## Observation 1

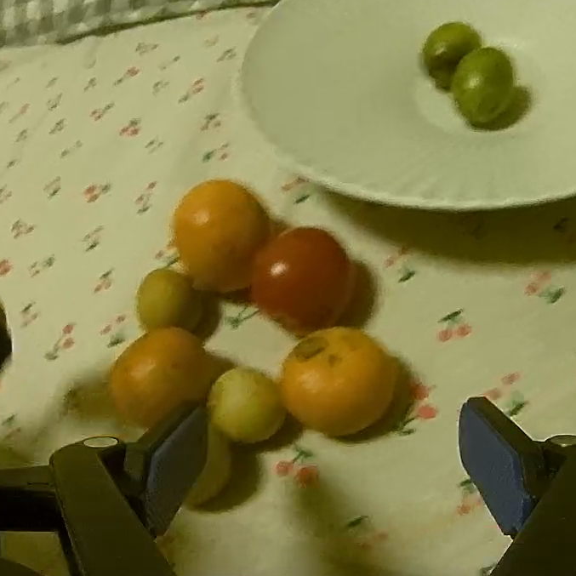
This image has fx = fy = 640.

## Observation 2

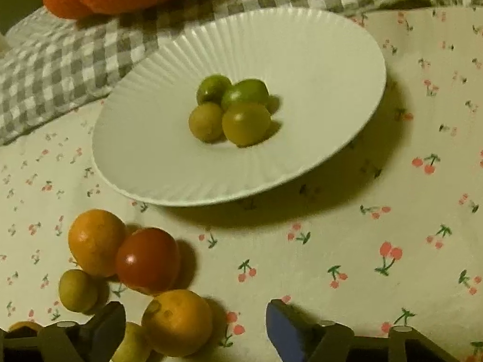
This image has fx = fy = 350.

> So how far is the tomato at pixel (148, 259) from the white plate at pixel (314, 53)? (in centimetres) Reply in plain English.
The distance separating the tomato at pixel (148, 259) and the white plate at pixel (314, 53) is roughly 18.9 cm.
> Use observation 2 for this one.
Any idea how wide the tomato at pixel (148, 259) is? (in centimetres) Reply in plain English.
The true width of the tomato at pixel (148, 259) is 3.6 cm.
